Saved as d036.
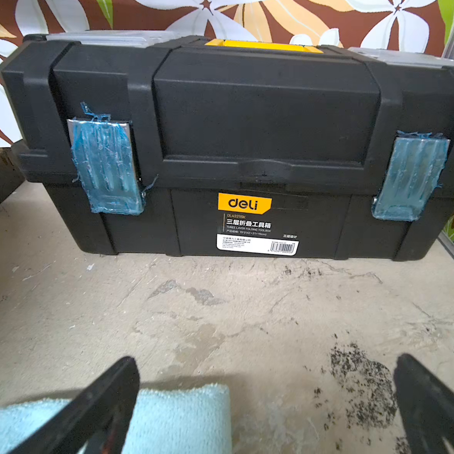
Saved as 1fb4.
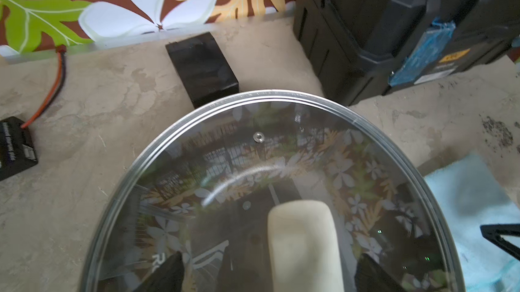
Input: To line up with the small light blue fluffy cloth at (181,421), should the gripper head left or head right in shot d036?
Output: left
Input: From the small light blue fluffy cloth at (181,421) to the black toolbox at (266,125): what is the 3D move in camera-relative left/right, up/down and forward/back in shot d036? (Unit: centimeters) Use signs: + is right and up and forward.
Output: (5.1, 18.2, 5.1)
